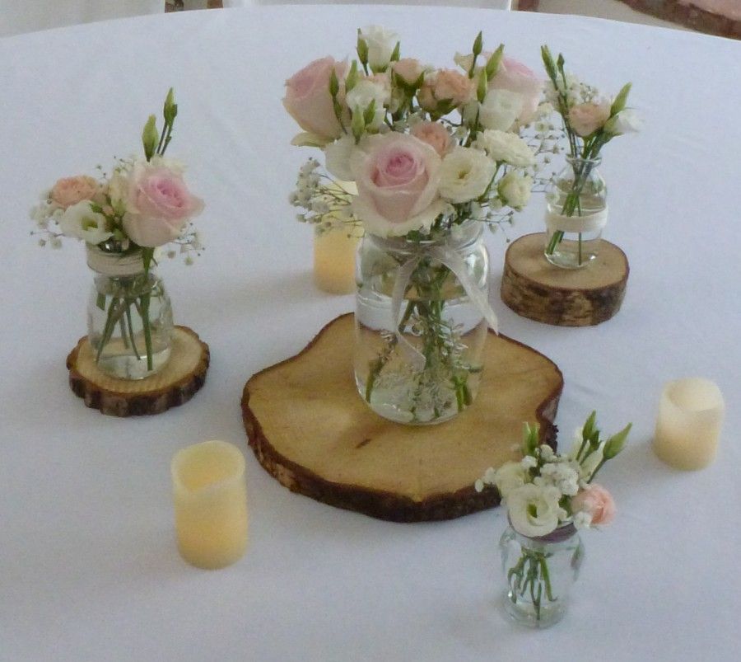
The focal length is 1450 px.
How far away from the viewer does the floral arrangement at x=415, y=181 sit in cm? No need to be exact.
92 centimeters.

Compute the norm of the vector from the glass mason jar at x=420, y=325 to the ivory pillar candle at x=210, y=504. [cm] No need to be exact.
About 21 centimeters, straight-line.

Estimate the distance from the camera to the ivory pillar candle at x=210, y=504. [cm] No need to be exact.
I'd estimate 93 centimeters.

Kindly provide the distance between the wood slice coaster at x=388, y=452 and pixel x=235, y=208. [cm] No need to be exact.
Best guess: 43 centimeters.

